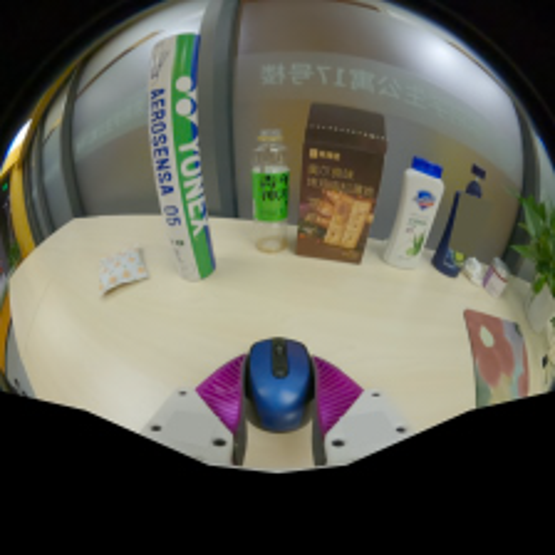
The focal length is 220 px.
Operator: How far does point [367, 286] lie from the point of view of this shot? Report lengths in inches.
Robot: 12.7
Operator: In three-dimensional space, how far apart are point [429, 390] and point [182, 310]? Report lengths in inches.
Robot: 13.4
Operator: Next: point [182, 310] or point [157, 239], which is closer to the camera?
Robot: point [182, 310]
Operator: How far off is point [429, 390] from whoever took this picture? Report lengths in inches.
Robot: 7.1
